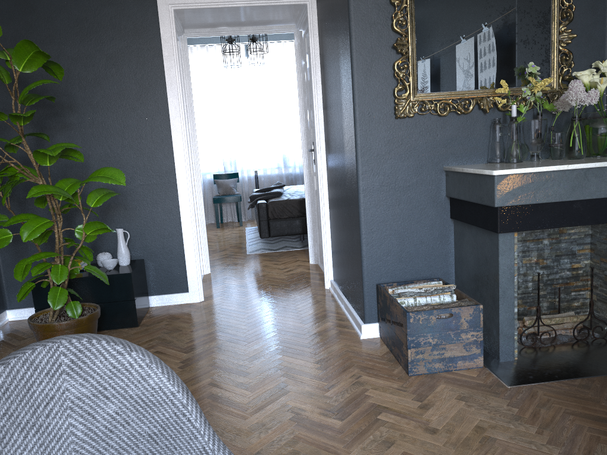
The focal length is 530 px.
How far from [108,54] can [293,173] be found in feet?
16.2

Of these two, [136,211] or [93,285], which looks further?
[136,211]

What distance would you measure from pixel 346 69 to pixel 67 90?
2.09m

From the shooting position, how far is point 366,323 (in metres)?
3.12

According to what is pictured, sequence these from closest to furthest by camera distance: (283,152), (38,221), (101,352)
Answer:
1. (101,352)
2. (38,221)
3. (283,152)

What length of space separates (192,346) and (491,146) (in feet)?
6.88

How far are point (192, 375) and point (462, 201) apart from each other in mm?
1720

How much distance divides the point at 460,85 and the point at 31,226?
2415 millimetres

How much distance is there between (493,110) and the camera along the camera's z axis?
3.00 m

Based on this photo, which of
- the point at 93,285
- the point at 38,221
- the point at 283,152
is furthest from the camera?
the point at 283,152

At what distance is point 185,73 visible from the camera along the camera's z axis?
4.72 m

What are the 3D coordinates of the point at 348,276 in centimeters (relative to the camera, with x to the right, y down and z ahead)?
(30, 27, 353)

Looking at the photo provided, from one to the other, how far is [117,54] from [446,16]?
2.31 m

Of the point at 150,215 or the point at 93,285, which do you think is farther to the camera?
the point at 150,215

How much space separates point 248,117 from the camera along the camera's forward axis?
839cm

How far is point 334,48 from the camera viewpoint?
333 cm

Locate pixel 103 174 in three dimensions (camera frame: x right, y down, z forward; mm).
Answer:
(-1022, -314, 2686)

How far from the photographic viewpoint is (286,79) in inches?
327

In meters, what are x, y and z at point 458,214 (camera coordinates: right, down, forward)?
(0.87, -0.12, 2.95)

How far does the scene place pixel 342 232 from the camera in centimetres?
361

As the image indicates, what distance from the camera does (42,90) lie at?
12.3 feet

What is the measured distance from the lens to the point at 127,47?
12.4ft

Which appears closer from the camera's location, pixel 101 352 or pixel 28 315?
pixel 101 352
